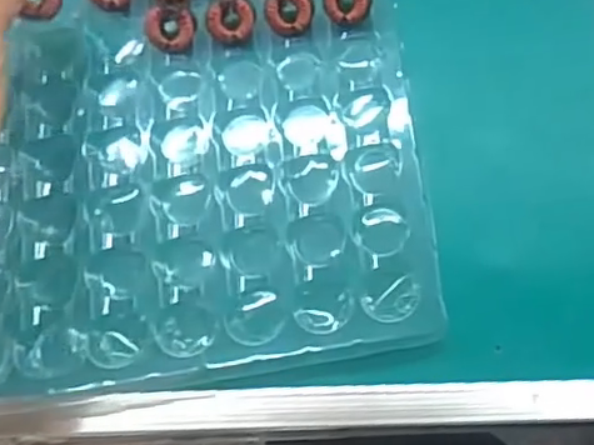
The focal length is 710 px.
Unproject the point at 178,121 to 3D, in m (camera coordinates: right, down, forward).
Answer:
(-0.064, -0.057, 0.409)

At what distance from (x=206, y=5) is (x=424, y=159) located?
0.501ft

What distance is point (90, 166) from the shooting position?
1.328 ft

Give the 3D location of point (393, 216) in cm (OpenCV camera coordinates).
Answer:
(5.2, -0.3, 37.8)

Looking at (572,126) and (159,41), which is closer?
(572,126)

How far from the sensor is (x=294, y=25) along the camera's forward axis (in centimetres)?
40.7

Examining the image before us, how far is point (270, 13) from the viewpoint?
41.0cm

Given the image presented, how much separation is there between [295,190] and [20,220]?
14.3 centimetres

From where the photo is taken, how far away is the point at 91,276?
1.275 ft

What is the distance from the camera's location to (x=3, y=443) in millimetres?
388

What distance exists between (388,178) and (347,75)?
2.63 inches

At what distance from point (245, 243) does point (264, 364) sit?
6.7cm

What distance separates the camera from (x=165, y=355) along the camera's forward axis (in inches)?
14.77

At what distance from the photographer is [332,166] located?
1.284 ft

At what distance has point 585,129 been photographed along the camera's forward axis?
376 mm

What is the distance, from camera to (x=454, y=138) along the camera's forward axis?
1.313 feet

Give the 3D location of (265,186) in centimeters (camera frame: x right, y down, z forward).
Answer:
(-1.6, -2.0, 39.9)

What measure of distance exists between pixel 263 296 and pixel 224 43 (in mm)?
145

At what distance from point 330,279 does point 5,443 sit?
6.89 inches
